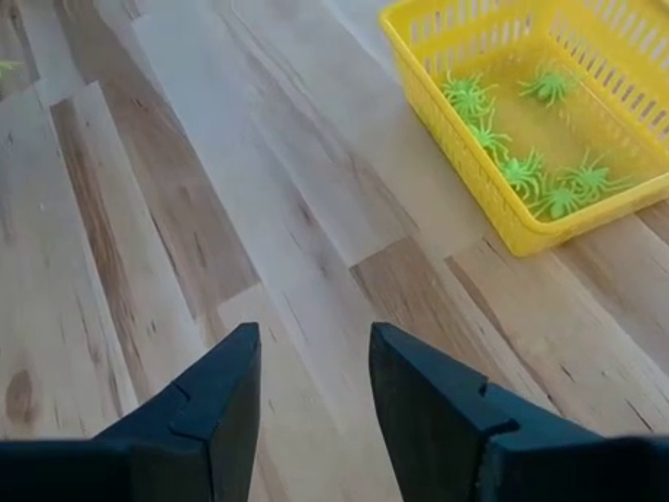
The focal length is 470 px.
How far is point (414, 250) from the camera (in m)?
0.250
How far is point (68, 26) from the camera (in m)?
0.416
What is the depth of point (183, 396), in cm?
6.9
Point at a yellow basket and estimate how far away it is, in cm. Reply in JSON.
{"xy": [647, 109], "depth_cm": 23.4}
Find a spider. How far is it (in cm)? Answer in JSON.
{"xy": [521, 173], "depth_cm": 24.3}
